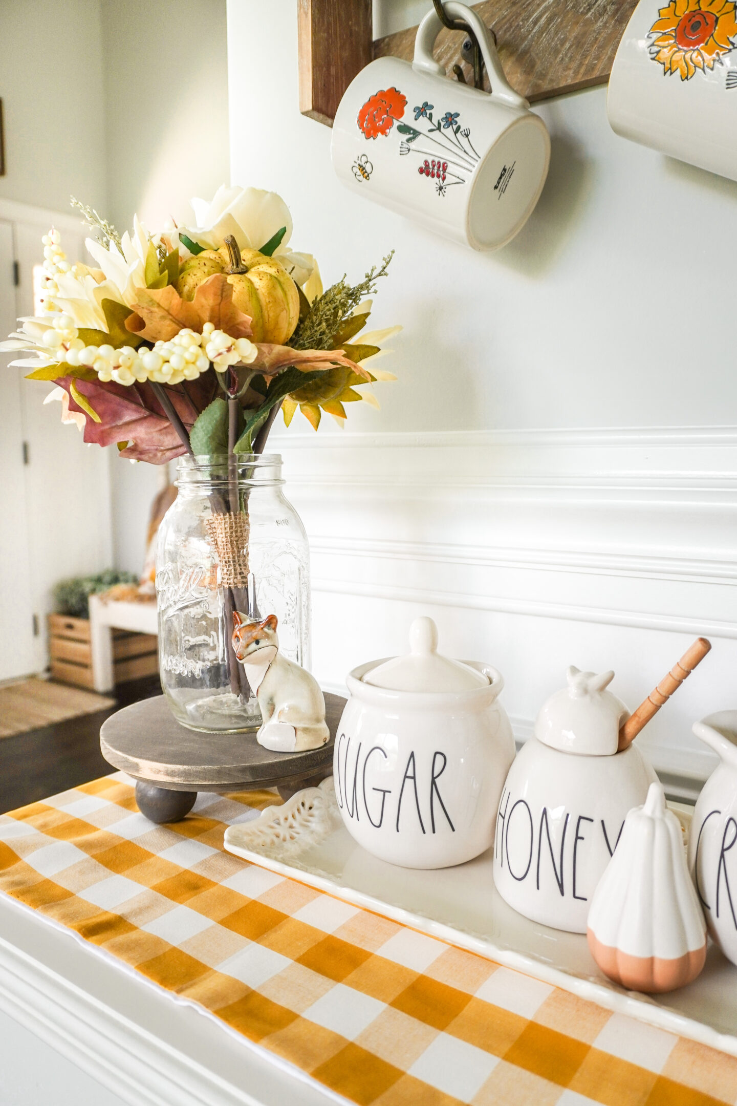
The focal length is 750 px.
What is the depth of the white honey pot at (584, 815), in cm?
44.6
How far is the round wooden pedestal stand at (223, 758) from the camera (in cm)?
59.9
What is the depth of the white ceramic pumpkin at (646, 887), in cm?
38.9
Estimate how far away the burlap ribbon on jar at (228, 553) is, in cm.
65.6
